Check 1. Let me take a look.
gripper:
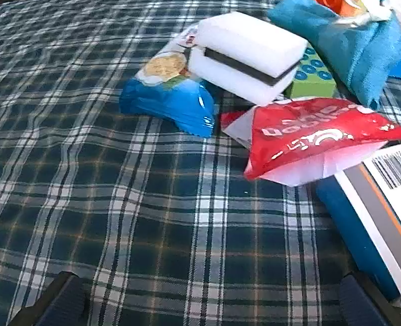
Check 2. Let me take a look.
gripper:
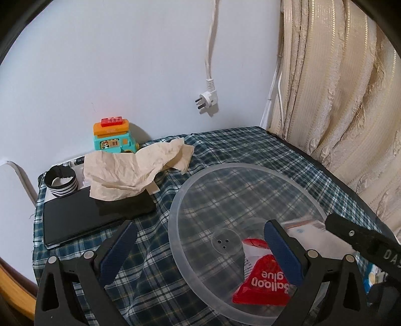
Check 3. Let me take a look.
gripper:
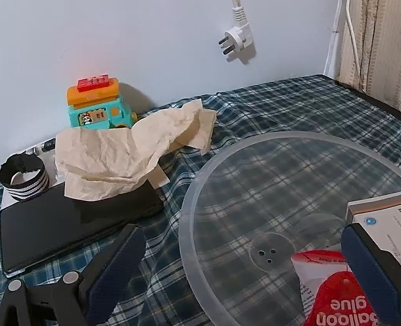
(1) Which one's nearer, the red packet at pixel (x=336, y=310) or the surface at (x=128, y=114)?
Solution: The red packet at pixel (x=336, y=310).
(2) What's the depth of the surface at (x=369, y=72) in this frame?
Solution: Roughly 15.0 in.
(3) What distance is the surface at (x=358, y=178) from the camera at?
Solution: Roughly 8.7 in.
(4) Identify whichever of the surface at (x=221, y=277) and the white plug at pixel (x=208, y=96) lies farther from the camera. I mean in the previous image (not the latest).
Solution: The white plug at pixel (x=208, y=96).
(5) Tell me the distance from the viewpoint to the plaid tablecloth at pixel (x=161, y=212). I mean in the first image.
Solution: Roughly 5.2 in.
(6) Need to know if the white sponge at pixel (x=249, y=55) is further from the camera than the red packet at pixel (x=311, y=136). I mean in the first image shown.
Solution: Yep.
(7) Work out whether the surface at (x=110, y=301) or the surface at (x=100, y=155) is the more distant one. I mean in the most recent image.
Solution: The surface at (x=100, y=155).
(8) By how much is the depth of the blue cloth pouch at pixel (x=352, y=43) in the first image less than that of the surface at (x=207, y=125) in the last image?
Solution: 2.5 in.
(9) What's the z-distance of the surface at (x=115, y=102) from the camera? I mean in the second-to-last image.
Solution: Roughly 9.2 in.
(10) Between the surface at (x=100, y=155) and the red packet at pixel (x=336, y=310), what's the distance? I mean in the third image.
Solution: Roughly 9.0 in.
